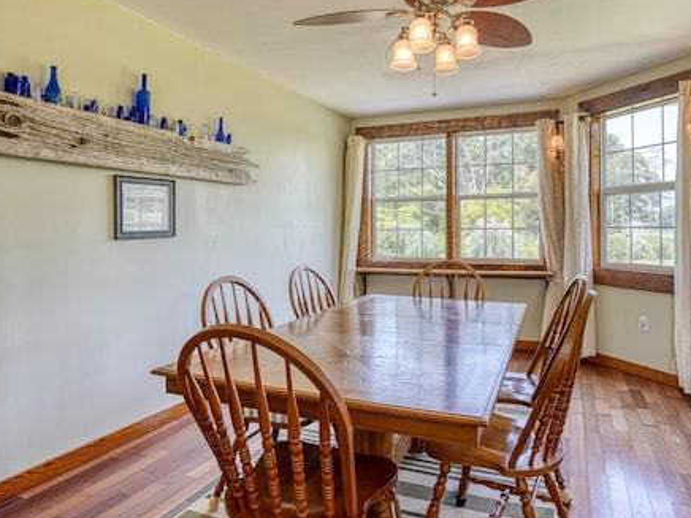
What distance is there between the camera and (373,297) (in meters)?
3.21

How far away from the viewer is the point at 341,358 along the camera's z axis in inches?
68.7

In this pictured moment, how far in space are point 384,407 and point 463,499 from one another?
1177mm

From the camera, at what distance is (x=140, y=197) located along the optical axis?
2.81 m

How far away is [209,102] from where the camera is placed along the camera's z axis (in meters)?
3.31

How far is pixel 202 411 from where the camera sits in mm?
1352

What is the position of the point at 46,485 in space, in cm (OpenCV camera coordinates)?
(-132, 100, 236)

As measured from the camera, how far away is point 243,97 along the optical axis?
3.64 meters

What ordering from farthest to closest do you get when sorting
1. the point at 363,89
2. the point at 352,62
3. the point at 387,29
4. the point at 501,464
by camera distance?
1. the point at 363,89
2. the point at 352,62
3. the point at 387,29
4. the point at 501,464

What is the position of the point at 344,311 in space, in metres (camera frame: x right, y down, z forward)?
(0.00, 0.27, 2.69)

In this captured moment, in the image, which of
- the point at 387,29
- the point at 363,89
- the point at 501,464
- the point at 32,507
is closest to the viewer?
the point at 501,464

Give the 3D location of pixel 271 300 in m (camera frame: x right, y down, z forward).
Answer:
(-0.58, 0.32, 4.05)

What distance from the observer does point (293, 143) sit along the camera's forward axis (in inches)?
169

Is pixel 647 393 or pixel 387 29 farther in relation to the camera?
pixel 647 393

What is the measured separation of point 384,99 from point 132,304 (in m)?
2.82

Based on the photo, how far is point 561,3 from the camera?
8.27 feet

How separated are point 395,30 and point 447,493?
8.04ft

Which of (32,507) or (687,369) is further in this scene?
(687,369)

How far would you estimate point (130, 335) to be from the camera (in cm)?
282

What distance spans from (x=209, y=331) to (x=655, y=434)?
273cm

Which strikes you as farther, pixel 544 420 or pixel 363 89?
pixel 363 89

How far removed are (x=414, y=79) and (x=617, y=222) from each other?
6.63 feet

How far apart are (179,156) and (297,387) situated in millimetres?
2013
